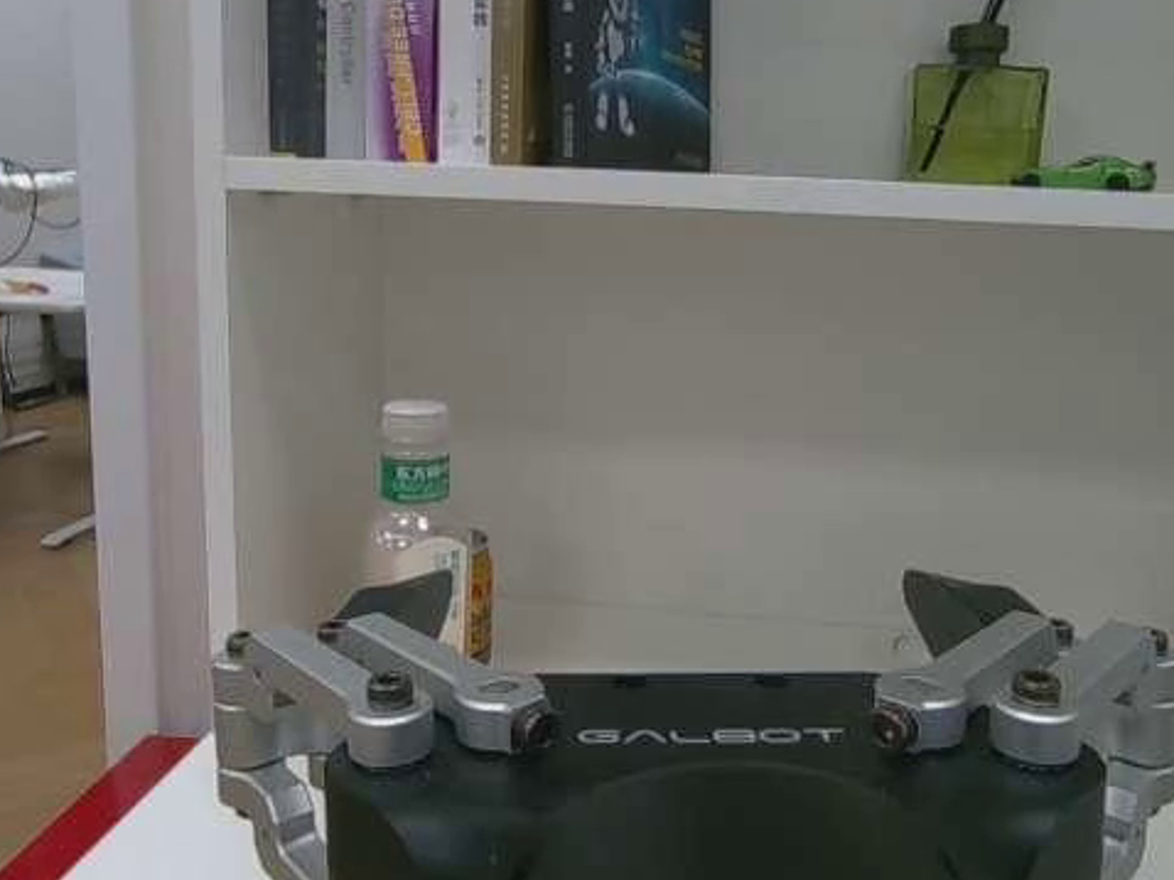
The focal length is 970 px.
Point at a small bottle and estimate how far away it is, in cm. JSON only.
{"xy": [978, 109], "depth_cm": 67.0}
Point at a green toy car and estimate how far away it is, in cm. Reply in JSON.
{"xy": [1099, 170], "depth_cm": 56.3}
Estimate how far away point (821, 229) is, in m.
0.62
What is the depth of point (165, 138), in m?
0.79
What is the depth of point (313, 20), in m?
0.58
